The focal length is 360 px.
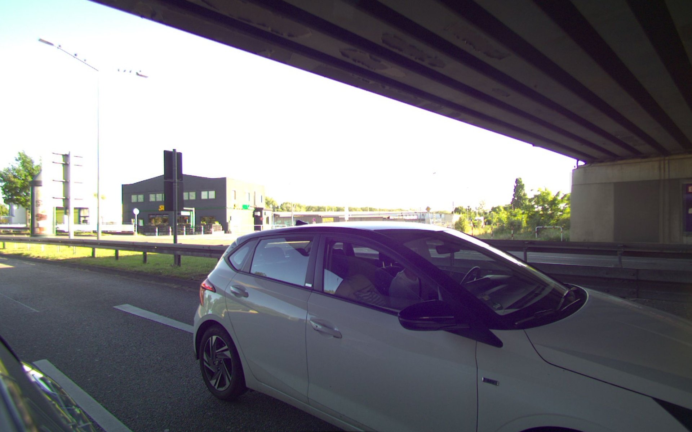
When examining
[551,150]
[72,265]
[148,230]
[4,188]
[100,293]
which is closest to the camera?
[100,293]

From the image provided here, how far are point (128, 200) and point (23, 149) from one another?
13093 mm

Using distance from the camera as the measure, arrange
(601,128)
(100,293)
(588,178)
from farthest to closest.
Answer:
(588,178) → (601,128) → (100,293)

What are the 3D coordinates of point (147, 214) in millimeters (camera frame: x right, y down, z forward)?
(-27568, -21, 51476)

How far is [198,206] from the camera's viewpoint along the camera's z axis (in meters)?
49.0

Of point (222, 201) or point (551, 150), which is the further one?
point (222, 201)

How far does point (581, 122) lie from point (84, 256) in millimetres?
21678

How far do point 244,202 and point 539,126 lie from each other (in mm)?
43789

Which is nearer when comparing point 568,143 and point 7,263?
point 7,263

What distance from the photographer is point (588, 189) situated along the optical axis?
21.0m

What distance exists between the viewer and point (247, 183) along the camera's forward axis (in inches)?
2075

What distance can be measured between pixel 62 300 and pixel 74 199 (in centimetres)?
1768

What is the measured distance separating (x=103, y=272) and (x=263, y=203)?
46800 mm

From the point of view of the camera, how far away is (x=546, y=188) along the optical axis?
4827cm

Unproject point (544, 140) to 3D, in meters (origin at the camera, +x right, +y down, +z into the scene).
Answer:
(9.82, -3.49, 17.31)

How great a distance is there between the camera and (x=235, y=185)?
163ft

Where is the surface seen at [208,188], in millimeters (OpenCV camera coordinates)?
(-17802, -3408, 48445)

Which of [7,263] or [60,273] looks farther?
[7,263]

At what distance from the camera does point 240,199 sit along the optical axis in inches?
2013

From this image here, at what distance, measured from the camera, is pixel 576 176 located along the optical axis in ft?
70.8

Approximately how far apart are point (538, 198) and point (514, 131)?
132 feet

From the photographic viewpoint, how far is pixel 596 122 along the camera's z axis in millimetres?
13426

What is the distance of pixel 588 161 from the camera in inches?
848
